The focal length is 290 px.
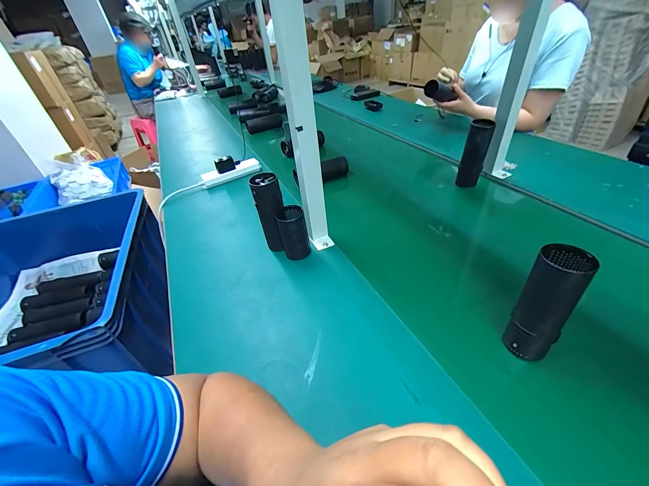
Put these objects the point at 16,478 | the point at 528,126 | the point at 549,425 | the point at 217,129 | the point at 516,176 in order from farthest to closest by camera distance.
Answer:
the point at 217,129 → the point at 528,126 → the point at 516,176 → the point at 549,425 → the point at 16,478

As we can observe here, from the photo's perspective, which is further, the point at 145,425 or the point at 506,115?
the point at 506,115

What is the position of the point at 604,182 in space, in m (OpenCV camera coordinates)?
(0.687, -0.149, 0.705)

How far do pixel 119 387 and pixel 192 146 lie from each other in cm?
113.6

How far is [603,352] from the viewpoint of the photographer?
0.45 m

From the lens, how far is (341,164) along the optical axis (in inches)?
35.14

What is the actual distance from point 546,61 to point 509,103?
39.7 cm

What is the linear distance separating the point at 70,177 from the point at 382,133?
64.38 inches

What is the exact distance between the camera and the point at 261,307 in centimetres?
51.3

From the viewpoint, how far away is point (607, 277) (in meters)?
0.49

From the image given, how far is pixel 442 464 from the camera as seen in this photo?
0.333ft

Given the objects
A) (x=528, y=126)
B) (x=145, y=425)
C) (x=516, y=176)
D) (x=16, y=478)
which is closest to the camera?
(x=16, y=478)

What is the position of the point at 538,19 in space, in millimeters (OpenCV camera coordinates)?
(430, -451, 578)

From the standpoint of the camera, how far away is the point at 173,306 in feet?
1.79

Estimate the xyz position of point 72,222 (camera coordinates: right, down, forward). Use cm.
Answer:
(-81.6, -6.6, 93.1)

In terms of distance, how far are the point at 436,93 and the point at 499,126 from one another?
308 millimetres

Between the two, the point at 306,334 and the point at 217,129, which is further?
the point at 217,129

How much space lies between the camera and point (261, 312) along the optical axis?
0.51 m

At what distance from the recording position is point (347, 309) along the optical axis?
1.576 feet

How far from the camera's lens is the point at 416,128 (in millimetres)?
1200

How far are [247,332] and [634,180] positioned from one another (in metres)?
0.96

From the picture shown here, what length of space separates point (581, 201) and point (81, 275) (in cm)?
136.9

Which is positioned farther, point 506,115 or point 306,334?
point 506,115
